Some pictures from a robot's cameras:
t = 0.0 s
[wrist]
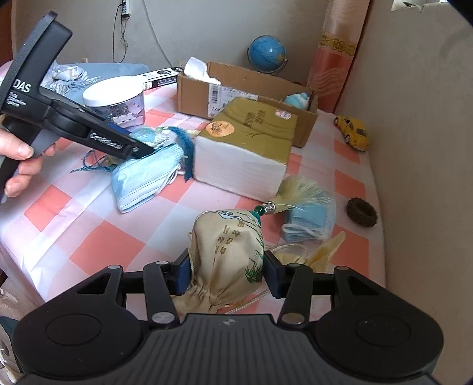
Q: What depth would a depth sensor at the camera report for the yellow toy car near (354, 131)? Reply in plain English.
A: The camera sees the yellow toy car near (354, 131) at a depth of 0.366 m.
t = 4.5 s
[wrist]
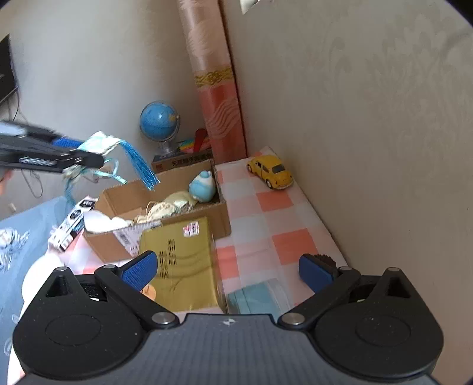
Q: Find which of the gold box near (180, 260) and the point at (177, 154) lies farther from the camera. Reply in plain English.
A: In terms of distance to the camera, between the gold box near (180, 260) and the point at (177, 154) the larger belongs to the point at (177, 154).
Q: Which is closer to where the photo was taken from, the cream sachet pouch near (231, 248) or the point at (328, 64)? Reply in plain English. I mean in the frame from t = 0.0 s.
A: Out of the cream sachet pouch near (231, 248) and the point at (328, 64), closest to the camera is the cream sachet pouch near (231, 248).
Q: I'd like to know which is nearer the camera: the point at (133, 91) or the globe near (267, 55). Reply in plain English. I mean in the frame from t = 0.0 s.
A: Checking the point at (133, 91) against the globe near (267, 55), the one with less depth is the point at (133, 91).
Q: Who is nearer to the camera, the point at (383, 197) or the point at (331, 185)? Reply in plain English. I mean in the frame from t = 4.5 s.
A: Checking the point at (383, 197) against the point at (331, 185), the one with less depth is the point at (383, 197).
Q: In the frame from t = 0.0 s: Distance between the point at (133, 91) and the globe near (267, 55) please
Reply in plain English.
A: The actual distance between the point at (133, 91) and the globe near (267, 55) is close to 0.920 m.
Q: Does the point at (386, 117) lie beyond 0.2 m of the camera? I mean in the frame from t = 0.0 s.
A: Yep
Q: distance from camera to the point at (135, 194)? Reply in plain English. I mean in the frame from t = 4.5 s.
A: The estimated depth of the point at (135, 194) from the camera is 0.401 m.
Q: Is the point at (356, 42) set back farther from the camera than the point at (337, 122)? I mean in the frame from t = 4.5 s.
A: Nope
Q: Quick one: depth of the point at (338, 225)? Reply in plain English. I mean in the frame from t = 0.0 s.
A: From the lens, the point at (338, 225) is about 0.237 m away.
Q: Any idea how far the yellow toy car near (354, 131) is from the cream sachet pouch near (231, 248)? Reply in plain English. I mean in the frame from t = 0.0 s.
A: The distance from the yellow toy car near (354, 131) to the cream sachet pouch near (231, 248) is 0.384 m.
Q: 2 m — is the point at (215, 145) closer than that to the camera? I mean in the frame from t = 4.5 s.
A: Yep
